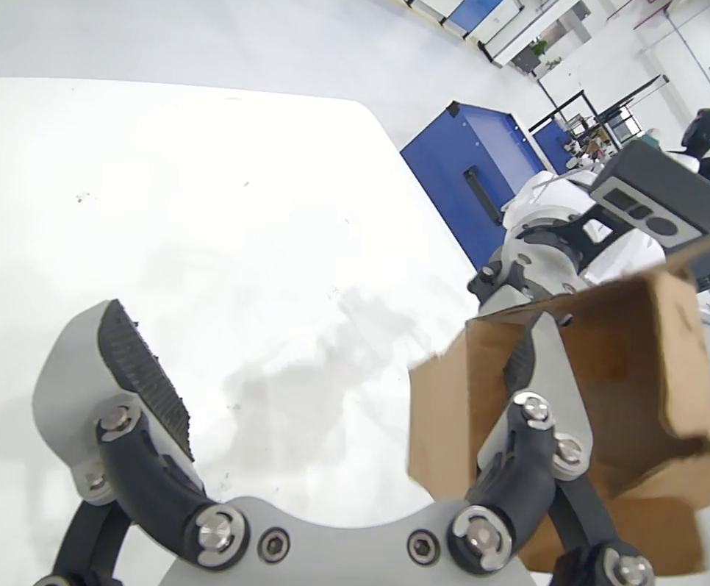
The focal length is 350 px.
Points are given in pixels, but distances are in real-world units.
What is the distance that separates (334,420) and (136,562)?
0.196m

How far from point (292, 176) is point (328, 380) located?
285 millimetres

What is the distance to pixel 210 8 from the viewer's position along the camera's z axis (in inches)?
68.30

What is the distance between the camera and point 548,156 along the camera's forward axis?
253.9 centimetres

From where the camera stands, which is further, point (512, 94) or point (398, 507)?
point (512, 94)

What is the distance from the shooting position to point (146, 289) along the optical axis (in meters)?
0.290

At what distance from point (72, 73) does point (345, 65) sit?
188.6 cm

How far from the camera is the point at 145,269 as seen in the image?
11.70 inches

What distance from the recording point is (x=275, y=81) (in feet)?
6.009

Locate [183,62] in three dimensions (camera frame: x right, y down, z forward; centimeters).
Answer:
(-72.1, -97.1, 143.8)

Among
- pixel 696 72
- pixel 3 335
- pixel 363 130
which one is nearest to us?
pixel 3 335

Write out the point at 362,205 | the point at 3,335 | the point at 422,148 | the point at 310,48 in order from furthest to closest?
1. the point at 310,48
2. the point at 422,148
3. the point at 362,205
4. the point at 3,335

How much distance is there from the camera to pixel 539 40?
18.657ft

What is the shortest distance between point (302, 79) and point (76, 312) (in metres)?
2.174

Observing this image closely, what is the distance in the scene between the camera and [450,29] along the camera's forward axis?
530.6 cm

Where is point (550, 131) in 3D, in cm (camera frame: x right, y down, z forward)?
(143.6, -119.1, 258.6)

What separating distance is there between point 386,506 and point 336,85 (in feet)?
8.119

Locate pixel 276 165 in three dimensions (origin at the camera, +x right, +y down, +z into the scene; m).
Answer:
(-0.105, -0.171, 0.474)

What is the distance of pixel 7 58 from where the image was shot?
95.0cm

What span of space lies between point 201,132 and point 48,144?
0.162m

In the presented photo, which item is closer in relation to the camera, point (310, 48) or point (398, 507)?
point (398, 507)

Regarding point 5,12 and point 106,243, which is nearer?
point 106,243

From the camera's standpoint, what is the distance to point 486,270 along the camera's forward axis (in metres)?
0.255
